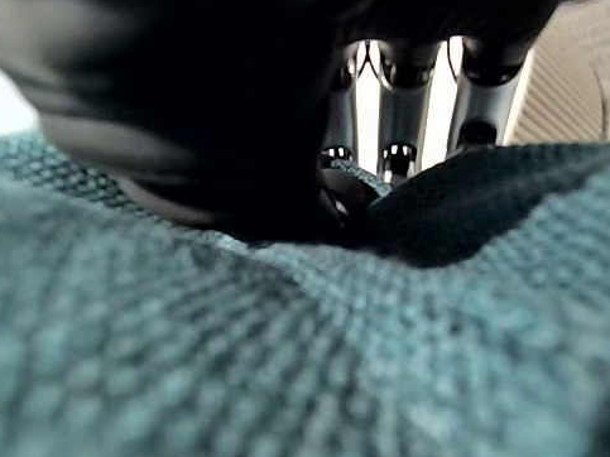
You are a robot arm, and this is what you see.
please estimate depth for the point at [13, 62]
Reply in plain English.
The estimated depth of the point at [13, 62] from the camera is 2.1 inches.
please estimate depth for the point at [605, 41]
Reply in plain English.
The estimated depth of the point at [605, 41] from the camera is 26.6 inches.
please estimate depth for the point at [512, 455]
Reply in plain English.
The estimated depth of the point at [512, 455] from the camera is 1.5 inches.
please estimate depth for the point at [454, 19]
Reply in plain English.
The estimated depth of the point at [454, 19] from the camera is 3.0 inches.
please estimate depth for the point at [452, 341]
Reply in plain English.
The estimated depth of the point at [452, 341] from the camera is 2.0 inches.
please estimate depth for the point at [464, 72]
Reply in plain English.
The estimated depth of the point at [464, 72] from the camera is 4.8 inches.
